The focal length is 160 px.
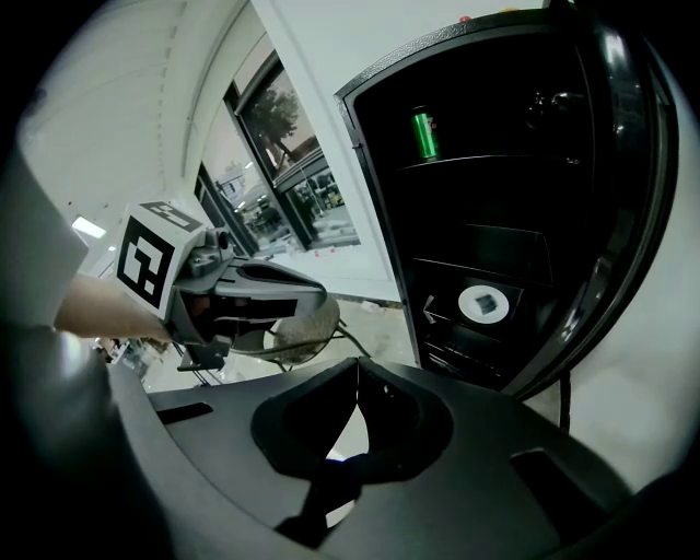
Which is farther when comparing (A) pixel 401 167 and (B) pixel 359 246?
(B) pixel 359 246

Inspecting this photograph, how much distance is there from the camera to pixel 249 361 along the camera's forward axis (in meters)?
1.210

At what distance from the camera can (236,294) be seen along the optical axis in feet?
0.384

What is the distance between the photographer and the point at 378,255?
0.867 meters

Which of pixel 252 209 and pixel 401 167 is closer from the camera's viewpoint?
pixel 401 167

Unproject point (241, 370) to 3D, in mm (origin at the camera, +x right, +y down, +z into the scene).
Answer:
(-1011, 815, 1152)

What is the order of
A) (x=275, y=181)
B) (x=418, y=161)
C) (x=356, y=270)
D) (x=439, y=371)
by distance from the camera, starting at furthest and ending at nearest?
1. (x=275, y=181)
2. (x=356, y=270)
3. (x=439, y=371)
4. (x=418, y=161)

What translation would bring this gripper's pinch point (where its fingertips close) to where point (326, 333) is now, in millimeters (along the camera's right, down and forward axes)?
(-123, 184, 560)

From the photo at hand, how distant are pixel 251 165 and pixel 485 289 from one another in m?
1.977

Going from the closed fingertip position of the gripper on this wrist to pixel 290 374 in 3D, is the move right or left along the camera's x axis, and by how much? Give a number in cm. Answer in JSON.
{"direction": "left", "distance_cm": 2.8}

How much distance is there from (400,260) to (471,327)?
294mm

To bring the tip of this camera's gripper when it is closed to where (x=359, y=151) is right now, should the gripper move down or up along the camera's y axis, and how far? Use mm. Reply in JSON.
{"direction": "up", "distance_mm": 279}

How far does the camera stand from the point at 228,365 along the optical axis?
48.64 inches

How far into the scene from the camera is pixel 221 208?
2.148 metres

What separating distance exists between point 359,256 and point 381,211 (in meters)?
0.786

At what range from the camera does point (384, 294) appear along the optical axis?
3.517 ft

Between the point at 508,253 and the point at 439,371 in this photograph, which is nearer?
the point at 508,253

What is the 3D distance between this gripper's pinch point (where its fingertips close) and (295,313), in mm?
74

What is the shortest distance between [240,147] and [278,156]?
0.533 meters

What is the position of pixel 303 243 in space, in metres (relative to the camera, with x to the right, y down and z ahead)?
(-0.542, -0.335, 1.600)

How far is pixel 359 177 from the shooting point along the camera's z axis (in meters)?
0.632

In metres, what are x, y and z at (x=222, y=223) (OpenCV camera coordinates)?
(-2.368, -0.930, 2.363)

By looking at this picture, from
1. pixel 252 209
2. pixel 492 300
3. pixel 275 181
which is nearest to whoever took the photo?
pixel 492 300

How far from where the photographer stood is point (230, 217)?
225.9 centimetres

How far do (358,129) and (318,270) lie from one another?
1.121 m

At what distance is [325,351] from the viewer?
3.475ft

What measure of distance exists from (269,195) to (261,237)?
1.104 metres
